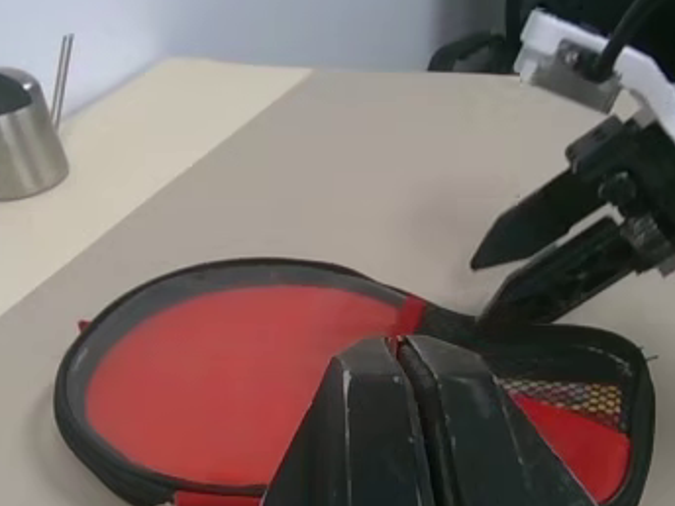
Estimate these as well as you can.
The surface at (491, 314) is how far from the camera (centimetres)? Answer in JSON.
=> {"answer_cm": 37.6}
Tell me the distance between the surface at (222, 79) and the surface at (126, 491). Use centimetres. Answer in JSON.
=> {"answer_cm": 60.7}
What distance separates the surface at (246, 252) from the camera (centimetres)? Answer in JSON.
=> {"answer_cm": 52.1}
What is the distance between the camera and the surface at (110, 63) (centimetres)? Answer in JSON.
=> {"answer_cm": 85.6}
